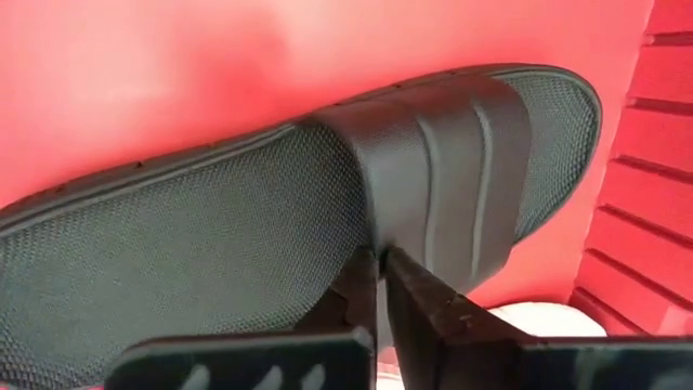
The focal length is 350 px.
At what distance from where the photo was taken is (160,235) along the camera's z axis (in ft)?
0.403

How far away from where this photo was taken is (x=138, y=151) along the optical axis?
135 mm

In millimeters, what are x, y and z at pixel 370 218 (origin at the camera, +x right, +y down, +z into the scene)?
(7, 6, 109)

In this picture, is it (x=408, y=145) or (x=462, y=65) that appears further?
(x=462, y=65)

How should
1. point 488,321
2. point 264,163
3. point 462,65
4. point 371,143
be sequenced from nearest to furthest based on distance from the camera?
point 488,321 → point 371,143 → point 264,163 → point 462,65

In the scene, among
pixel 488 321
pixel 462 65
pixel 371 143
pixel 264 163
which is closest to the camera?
pixel 488 321

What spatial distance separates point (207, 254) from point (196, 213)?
16 mm

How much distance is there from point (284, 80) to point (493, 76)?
0.085m

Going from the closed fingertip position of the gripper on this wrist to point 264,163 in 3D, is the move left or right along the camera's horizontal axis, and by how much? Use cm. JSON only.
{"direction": "left", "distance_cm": 4.0}

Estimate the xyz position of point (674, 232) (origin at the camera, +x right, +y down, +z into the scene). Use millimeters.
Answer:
(168, 18, 179)

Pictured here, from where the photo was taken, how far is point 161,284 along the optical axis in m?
0.127

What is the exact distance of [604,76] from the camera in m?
0.182

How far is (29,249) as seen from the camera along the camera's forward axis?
0.369 ft

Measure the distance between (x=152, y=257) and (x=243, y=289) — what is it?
34 mm

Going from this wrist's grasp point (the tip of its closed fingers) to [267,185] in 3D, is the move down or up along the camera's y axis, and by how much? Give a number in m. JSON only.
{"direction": "up", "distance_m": 0.024}

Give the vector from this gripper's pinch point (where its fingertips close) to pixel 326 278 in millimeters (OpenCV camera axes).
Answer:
(-19, 12, 26)

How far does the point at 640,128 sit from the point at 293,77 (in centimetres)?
18.5

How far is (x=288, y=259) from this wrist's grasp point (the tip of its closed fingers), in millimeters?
42

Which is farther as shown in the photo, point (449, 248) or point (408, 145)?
point (449, 248)

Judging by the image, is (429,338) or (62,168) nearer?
(429,338)

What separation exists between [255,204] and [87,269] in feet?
0.199

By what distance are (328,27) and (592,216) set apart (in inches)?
7.89

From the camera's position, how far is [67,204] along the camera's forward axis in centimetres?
11.3

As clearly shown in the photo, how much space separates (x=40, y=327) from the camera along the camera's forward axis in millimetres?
119

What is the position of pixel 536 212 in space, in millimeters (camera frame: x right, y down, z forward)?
(90, 7, 167)

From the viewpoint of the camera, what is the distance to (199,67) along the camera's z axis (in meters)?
0.130

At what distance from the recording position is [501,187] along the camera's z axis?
135mm
